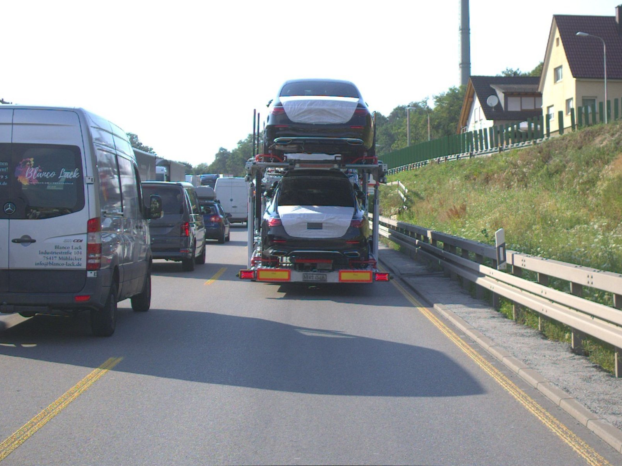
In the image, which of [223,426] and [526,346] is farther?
[526,346]

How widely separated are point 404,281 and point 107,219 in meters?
12.7

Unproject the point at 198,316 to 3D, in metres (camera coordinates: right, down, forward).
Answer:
(-1.57, 1.16, 18.63)

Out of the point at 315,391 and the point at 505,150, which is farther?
the point at 505,150

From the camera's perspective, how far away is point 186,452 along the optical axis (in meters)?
8.41

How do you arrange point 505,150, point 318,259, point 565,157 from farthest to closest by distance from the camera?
point 505,150 > point 565,157 > point 318,259

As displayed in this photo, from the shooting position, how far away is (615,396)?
1073 cm

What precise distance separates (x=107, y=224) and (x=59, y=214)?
21.3 inches

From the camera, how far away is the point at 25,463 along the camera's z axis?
8.02 meters

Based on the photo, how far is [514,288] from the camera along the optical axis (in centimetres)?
1771

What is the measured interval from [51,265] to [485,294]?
10.6 m

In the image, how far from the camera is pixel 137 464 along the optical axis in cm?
807

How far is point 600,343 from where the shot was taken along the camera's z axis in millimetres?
12784

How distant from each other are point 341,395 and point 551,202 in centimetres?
3746

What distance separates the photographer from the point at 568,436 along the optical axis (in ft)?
30.2

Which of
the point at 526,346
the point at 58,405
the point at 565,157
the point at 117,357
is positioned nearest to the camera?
the point at 58,405

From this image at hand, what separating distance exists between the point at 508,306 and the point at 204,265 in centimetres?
1065

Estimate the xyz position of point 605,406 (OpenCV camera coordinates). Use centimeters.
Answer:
(225, 132, 1016)

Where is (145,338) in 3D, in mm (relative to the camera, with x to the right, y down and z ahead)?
(-1930, 1222, 15509)

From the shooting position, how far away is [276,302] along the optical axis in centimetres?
2129

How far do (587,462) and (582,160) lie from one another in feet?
165

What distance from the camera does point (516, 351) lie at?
14.1 meters

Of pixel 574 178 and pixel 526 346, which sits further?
pixel 574 178
